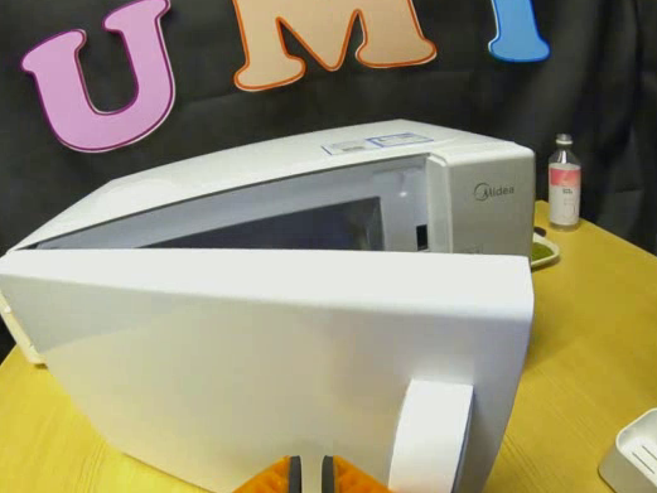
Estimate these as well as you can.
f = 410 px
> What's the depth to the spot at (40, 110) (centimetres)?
55.6
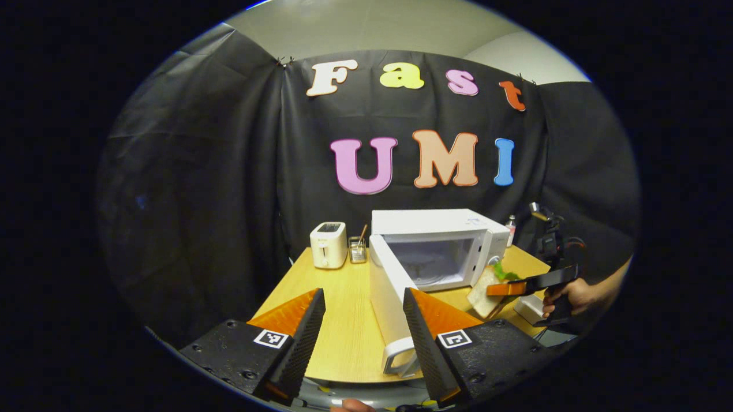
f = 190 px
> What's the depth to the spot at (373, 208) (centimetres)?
85.9
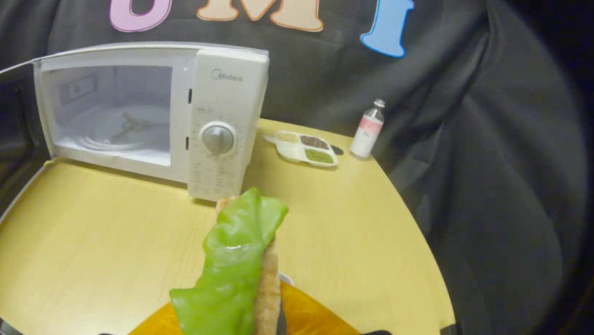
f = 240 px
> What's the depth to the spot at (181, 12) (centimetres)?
49.3
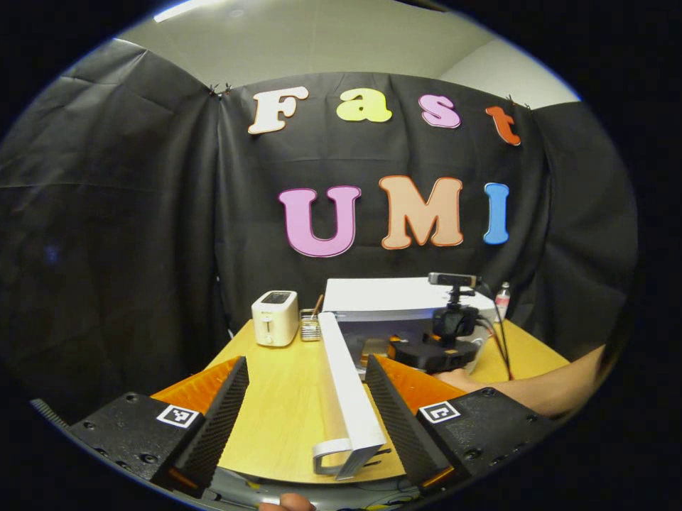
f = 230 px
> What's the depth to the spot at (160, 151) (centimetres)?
49.5
